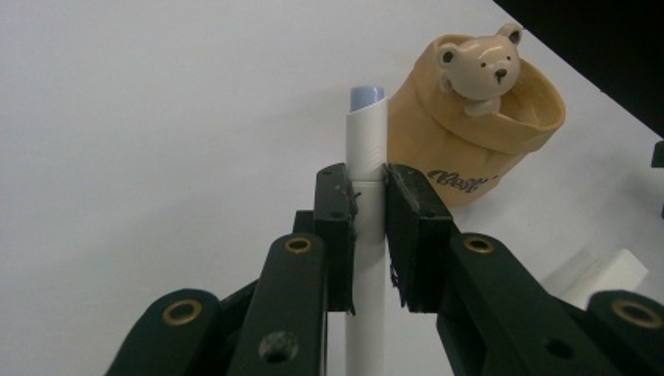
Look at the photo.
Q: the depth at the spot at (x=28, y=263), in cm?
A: That's 13.4 centimetres.
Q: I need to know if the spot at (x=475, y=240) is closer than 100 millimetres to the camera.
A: Yes
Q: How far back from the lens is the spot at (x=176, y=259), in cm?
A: That's 15.2 centimetres.
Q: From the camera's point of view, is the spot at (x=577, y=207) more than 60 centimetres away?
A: No
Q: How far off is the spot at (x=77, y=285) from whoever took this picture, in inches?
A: Close to 5.3 inches.
